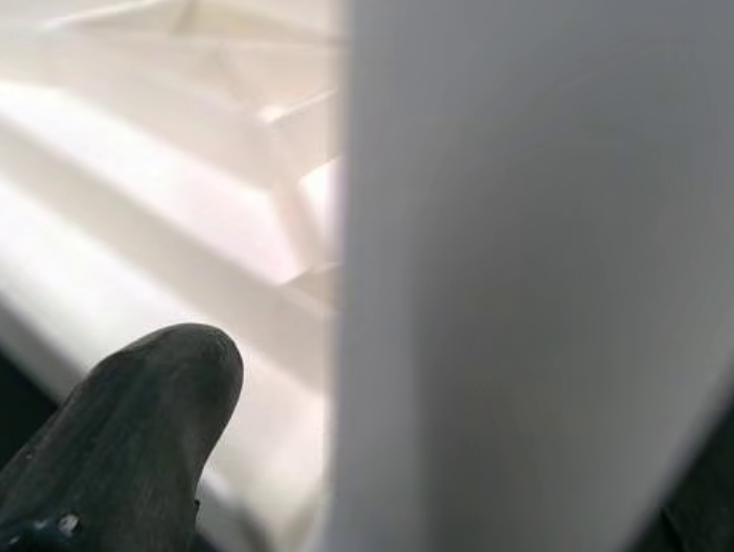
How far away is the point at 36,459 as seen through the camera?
0.069 metres

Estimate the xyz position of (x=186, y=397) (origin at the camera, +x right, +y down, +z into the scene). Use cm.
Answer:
(-2.2, 1.5, 7.6)

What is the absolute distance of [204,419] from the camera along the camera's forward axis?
8.4 cm

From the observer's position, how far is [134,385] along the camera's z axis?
70mm

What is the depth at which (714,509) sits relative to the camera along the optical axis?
68 mm

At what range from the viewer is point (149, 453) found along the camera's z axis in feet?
0.216

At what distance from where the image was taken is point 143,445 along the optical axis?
0.213 ft

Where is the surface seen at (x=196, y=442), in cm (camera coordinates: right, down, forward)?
(-2.2, 2.2, 8.1)

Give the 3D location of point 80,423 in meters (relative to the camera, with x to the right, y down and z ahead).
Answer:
(-0.029, 0.015, 0.063)

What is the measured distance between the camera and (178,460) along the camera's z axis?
7.4cm

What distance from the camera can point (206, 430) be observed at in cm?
8.6

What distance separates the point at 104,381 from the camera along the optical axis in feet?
0.250
